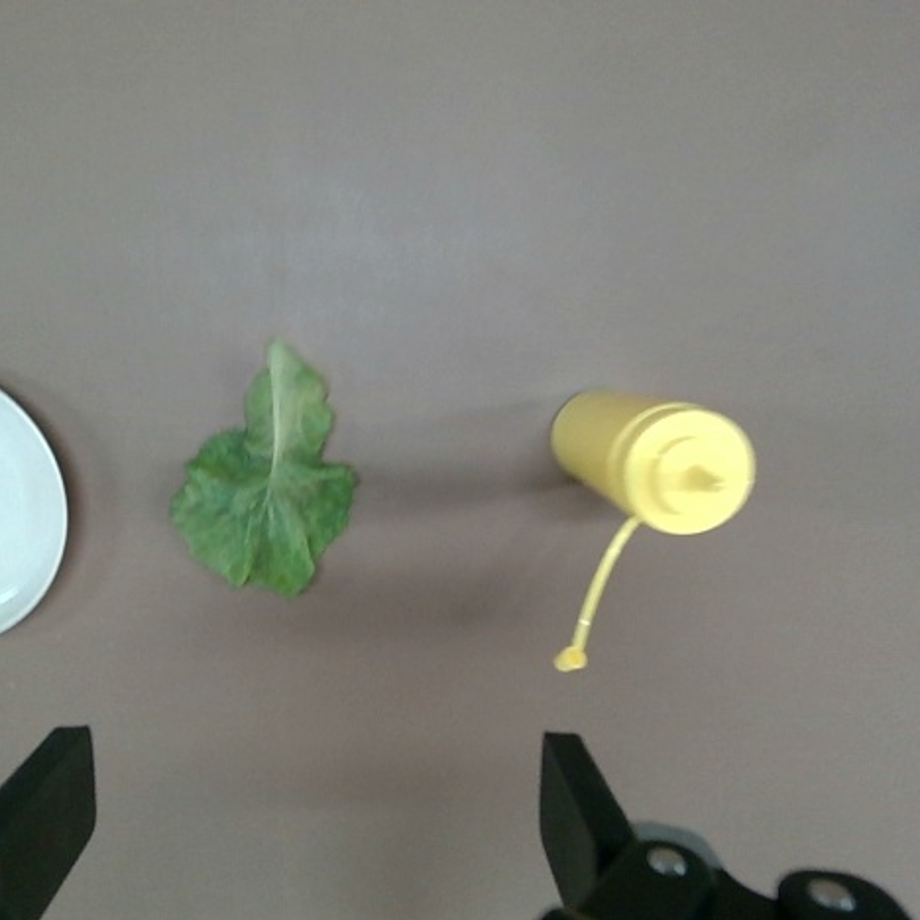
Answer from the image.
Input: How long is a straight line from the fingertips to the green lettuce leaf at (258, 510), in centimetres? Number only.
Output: 37.1
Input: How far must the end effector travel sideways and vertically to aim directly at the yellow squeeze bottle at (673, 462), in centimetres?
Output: right: 15.4 and up: 4.3
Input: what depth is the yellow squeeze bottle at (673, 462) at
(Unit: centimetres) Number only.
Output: 35.8
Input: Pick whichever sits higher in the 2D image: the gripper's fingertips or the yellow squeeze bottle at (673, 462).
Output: the yellow squeeze bottle at (673, 462)
